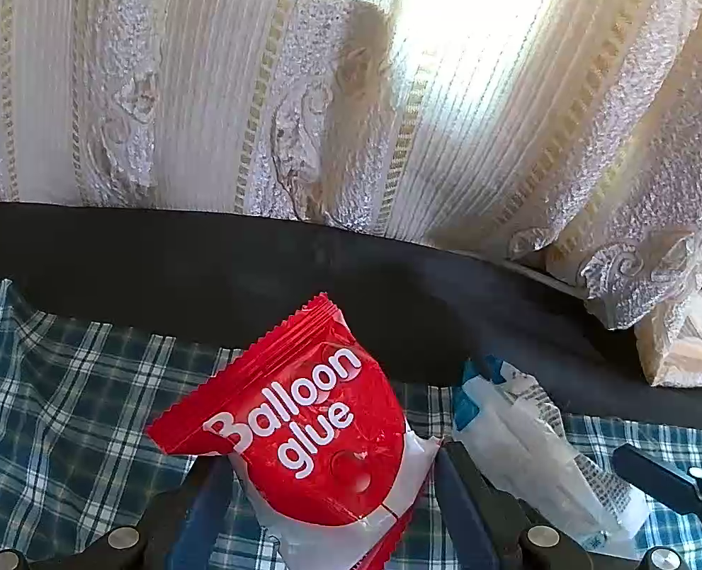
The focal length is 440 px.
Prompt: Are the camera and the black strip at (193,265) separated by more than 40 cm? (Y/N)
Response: N

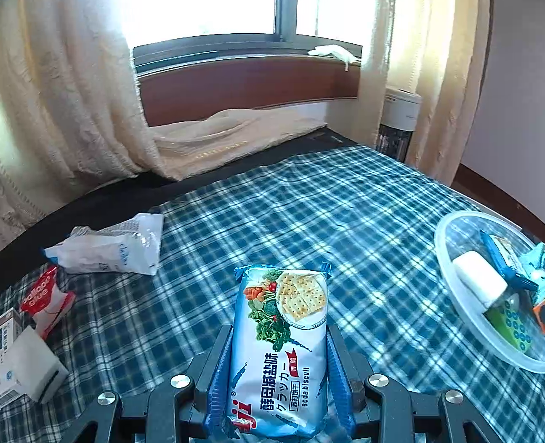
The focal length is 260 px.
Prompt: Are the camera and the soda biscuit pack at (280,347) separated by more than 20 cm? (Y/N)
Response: N

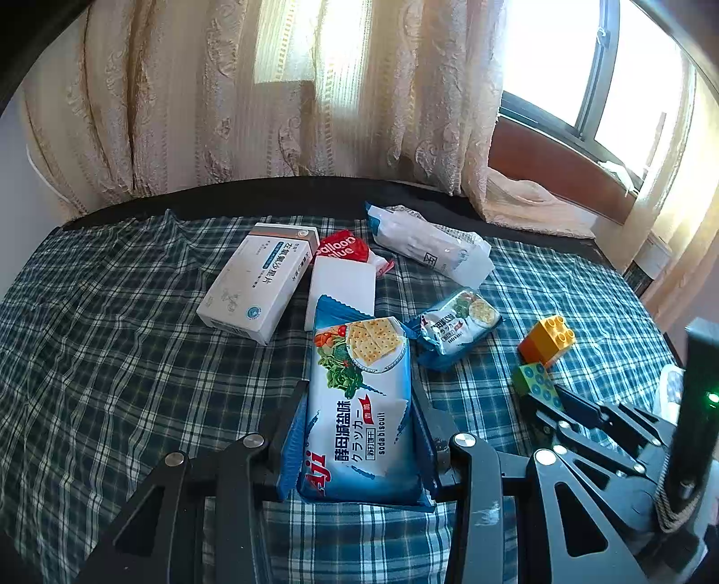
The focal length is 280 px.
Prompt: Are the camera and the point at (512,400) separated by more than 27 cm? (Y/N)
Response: N

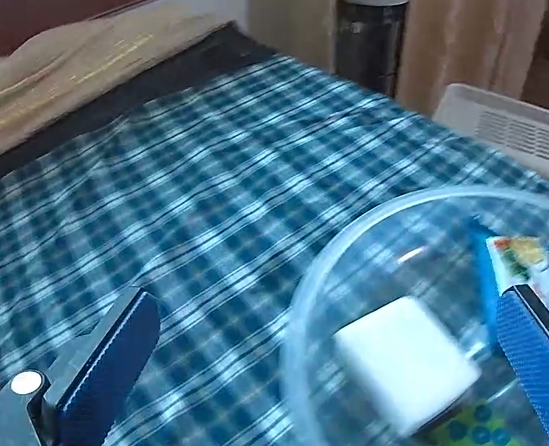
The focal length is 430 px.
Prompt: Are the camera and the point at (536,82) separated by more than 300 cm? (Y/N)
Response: N

